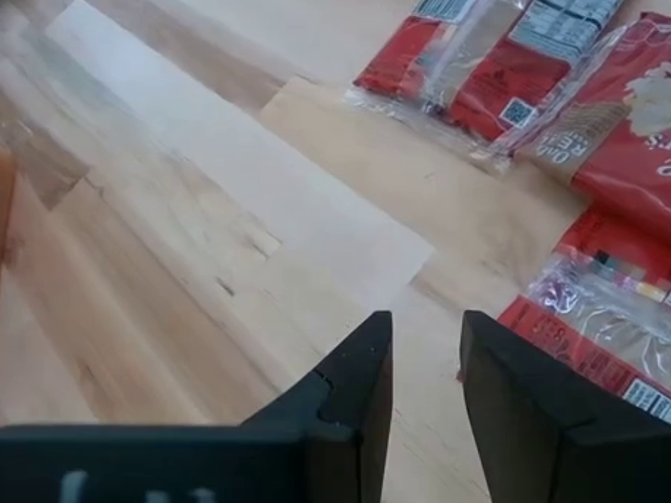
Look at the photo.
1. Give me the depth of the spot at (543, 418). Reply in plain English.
Seen from the camera, the spot at (543, 418) lies at a depth of 6.1 cm.
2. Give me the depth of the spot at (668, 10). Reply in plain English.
Seen from the camera, the spot at (668, 10) lies at a depth of 21.3 cm.
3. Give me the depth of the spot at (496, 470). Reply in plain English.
Seen from the camera, the spot at (496, 470) lies at a depth of 7.9 cm.
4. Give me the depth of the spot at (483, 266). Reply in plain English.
Seen from the camera, the spot at (483, 266) lies at a depth of 20.3 cm.
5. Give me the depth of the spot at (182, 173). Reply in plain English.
Seen from the camera, the spot at (182, 173) lies at a depth of 29.9 cm.
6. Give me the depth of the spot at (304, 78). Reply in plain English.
Seen from the camera, the spot at (304, 78) lies at a depth of 29.1 cm.
